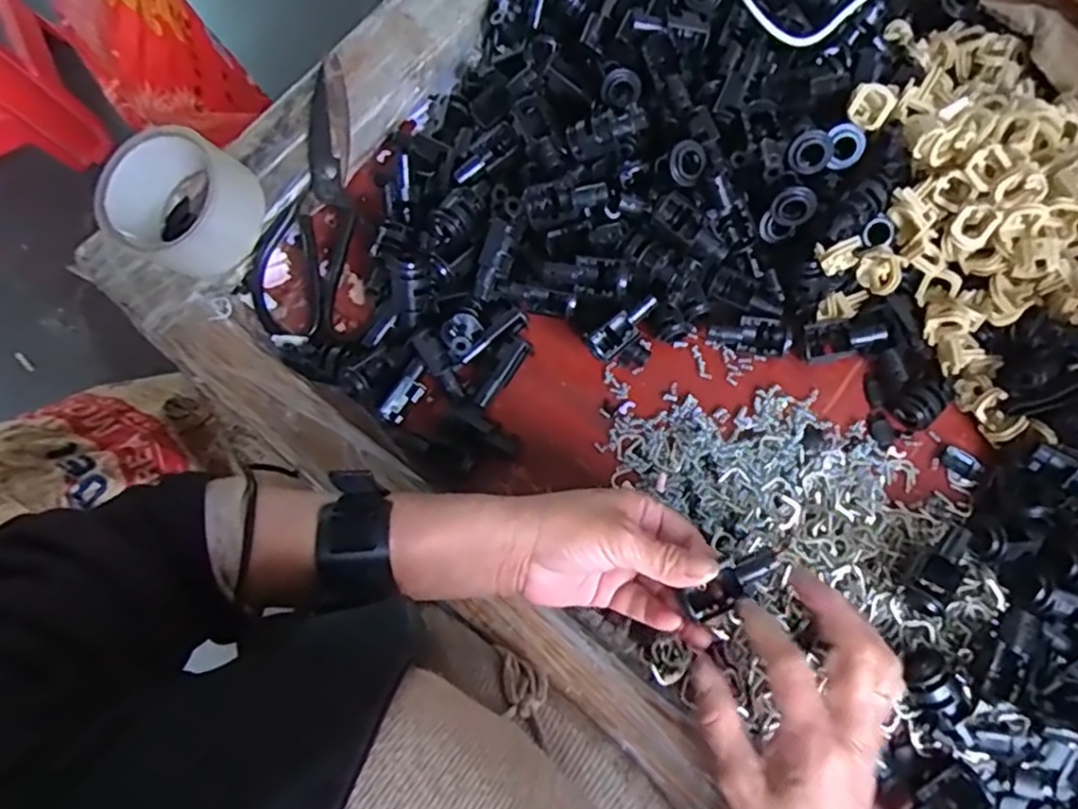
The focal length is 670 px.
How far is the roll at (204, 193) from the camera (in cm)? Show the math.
Edge pixels: (106, 162), (255, 245)
Actual size parallel to the image plane ≈ 11.4 cm
Size in pixels = √((255 − 106)² + (245 − 162)²) = 171 px
Distance from the camera = focal length × actual size / size in pixels = 670 × 11.4 / 171 = 44.7 cm
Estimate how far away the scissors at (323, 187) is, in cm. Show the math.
Edge pixels: (329, 55), (304, 338)
Actual size parallel to the image plane ≈ 19.6 cm
Size in pixels = √((329 − 304)² + (338 − 55)²) = 284 px
Distance from the camera = focal length × actual size / size in pixels = 670 × 19.6 / 284 = 46.2 cm
